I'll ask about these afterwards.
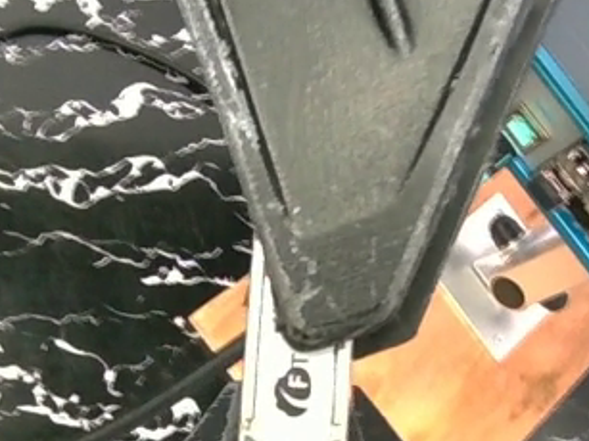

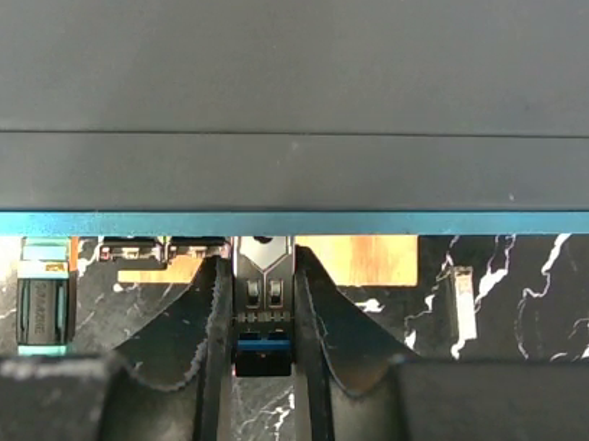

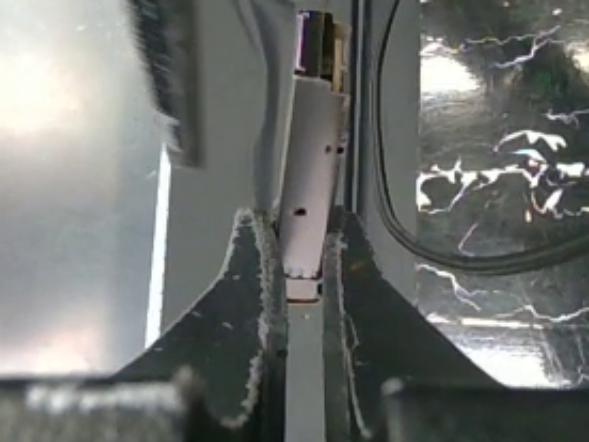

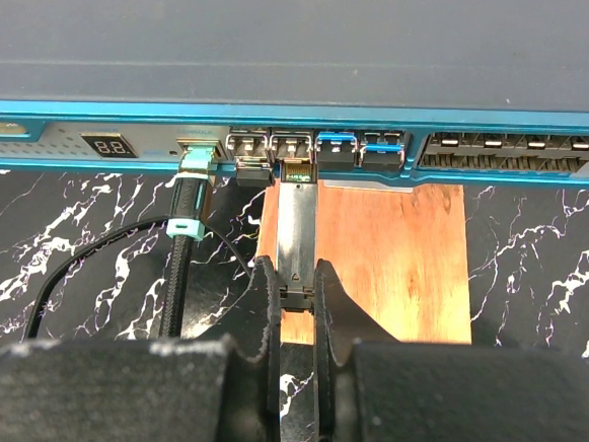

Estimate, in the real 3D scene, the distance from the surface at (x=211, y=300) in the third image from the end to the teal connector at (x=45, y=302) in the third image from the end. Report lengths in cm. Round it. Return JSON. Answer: {"estimate_cm": 5}
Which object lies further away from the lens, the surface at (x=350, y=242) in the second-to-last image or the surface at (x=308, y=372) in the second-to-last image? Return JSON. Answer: {"estimate": "surface at (x=350, y=242) in the second-to-last image"}
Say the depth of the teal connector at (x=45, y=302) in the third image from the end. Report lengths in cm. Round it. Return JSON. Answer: {"estimate_cm": 13}
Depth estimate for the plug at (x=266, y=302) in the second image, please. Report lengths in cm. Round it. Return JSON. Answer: {"estimate_cm": 12}
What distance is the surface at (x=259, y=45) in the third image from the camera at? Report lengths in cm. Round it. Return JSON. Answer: {"estimate_cm": 54}
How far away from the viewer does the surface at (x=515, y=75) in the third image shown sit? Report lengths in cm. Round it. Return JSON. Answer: {"estimate_cm": 48}
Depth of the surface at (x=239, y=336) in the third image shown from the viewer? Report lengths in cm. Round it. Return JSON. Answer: {"estimate_cm": 9}
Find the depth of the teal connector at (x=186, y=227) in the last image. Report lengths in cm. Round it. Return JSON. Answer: {"estimate_cm": 13}
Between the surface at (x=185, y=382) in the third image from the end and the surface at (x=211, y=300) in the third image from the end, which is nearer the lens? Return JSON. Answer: {"estimate": "surface at (x=185, y=382) in the third image from the end"}
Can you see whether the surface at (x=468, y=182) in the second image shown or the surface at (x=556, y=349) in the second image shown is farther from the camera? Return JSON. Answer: {"estimate": "surface at (x=556, y=349) in the second image shown"}
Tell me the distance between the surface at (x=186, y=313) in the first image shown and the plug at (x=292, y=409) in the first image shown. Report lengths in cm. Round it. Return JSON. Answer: {"estimate_cm": 39}
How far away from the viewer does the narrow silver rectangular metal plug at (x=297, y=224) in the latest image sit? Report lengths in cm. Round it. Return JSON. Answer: {"estimate_cm": 13}
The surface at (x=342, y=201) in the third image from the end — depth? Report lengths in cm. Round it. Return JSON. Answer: {"estimate_cm": 12}
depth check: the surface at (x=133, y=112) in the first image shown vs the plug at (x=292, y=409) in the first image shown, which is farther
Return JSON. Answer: {"estimate": "surface at (x=133, y=112) in the first image shown"}
